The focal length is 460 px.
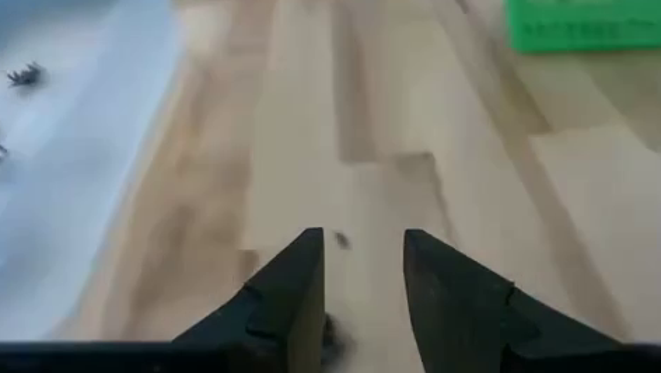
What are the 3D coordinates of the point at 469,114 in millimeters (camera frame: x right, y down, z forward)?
(69, -36, 226)

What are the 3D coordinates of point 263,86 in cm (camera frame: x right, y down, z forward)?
(-4.1, -6.2, 27.7)

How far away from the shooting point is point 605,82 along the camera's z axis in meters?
0.225

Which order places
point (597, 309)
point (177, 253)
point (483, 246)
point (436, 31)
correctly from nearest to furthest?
point (597, 309) < point (483, 246) < point (177, 253) < point (436, 31)

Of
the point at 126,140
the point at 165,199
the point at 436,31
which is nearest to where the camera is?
the point at 165,199

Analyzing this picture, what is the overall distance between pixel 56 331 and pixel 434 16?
27.6 centimetres

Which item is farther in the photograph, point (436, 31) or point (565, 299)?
point (436, 31)

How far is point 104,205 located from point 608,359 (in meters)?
0.221

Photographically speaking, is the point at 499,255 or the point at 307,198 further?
the point at 307,198

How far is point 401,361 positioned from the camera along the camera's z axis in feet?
0.485

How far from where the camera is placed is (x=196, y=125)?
26.0 centimetres

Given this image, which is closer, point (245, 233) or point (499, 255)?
point (499, 255)

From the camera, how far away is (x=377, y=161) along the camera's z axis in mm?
213

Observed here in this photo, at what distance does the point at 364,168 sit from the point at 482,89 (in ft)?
0.267

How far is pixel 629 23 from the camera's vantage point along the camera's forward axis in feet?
0.742

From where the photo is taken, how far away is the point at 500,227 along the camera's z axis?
0.176 m

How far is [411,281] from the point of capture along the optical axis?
99 mm

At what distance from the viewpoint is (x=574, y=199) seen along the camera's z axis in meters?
0.179

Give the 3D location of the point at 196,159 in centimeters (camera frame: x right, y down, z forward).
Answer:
(-7.1, -1.5, 23.8)

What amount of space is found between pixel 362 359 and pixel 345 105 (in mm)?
141

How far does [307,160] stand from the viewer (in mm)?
222

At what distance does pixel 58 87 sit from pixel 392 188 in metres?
0.260

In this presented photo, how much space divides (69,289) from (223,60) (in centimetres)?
18.1
